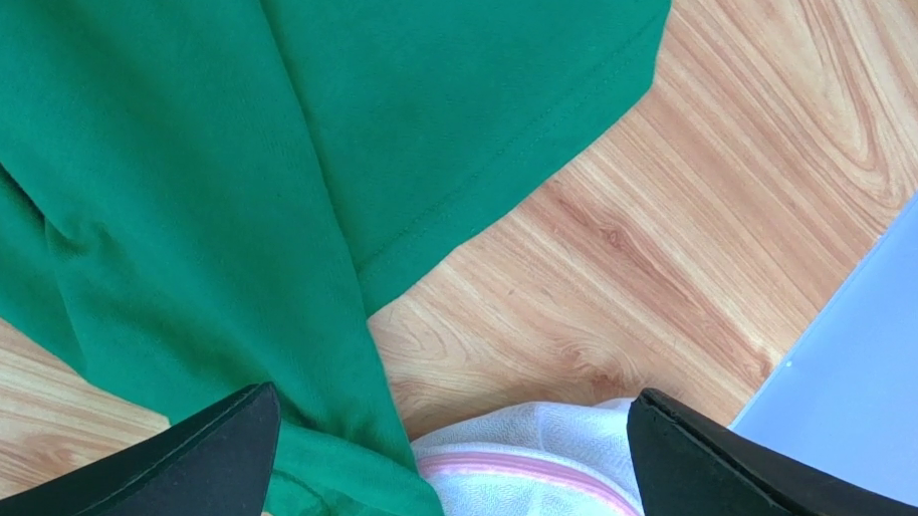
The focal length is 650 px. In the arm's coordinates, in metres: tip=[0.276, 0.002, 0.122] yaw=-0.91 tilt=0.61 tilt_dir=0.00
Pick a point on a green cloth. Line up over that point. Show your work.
Green cloth: pixel (183, 151)
Spot straight below the gripper: (348, 271)
Offset right in the image ~ -0.048 m
Offset up in the image ~ 0.046 m
Image right, in the arm's axes = (cos(yaw), sin(yaw)) = (cos(-0.91), sin(-0.91)) = (0.614, -0.790)
Image up, in the arm's axes = (-sin(yaw), cos(yaw)) = (0.790, 0.614)
Move = offset right * image right + offset up * image up = -0.048 * (0.614, -0.790) + 0.046 * (0.790, 0.614) = (0.007, 0.066) m
Target = tip + move = (0.276, 0.002) + (0.007, 0.066) = (0.283, 0.068) m
Distance to move = sqrt(0.007**2 + 0.066**2) = 0.066 m
Lined up before moving (within 0.02 m)? 0.066 >= 0.02, so no
